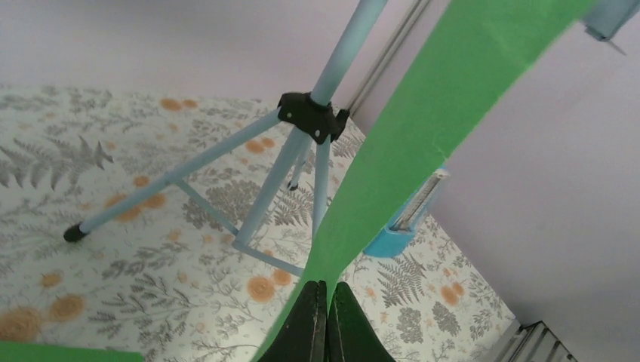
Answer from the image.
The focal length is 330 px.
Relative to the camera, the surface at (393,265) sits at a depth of 24.5 inches.
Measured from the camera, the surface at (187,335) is 14.9 inches away.
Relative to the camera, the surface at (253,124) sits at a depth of 12.6 inches.
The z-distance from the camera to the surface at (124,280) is 15.2 inches.
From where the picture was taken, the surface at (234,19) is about 23.8 inches away.
